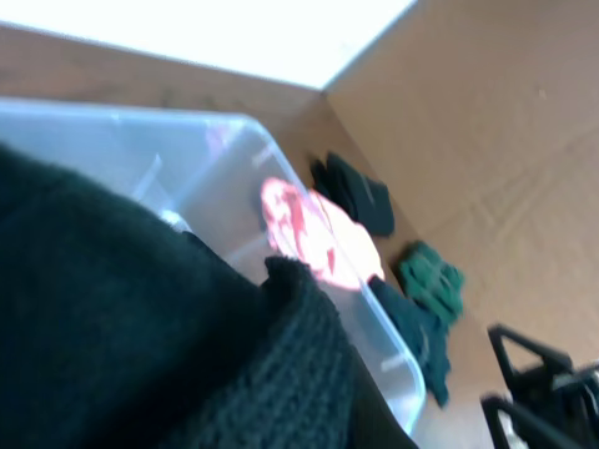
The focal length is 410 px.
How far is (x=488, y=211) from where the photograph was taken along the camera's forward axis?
0.867m

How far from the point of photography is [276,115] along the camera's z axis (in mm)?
738

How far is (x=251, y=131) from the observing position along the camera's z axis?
376 millimetres

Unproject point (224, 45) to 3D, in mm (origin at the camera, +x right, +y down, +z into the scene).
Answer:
(-118, -280, 632)

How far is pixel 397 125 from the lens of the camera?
0.931 m

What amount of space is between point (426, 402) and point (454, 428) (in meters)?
0.072

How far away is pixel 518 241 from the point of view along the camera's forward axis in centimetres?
84.8

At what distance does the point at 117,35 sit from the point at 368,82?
0.606 meters

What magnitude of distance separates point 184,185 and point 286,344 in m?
0.345

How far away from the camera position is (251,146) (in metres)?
0.384

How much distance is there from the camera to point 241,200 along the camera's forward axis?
0.398 m

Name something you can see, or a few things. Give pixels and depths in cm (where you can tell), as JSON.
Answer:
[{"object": "knit", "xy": [63, 311]}, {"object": "container wall", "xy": [211, 149], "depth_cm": 37.1}]

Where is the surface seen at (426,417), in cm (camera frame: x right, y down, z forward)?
(17.5, 26.7, 55.6)

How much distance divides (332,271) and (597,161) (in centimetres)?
68.7

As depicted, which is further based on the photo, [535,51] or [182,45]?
[535,51]

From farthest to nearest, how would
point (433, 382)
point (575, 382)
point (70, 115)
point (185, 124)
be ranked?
point (433, 382)
point (575, 382)
point (185, 124)
point (70, 115)

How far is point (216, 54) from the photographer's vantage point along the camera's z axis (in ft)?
2.101

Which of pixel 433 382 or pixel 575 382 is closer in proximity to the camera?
pixel 575 382
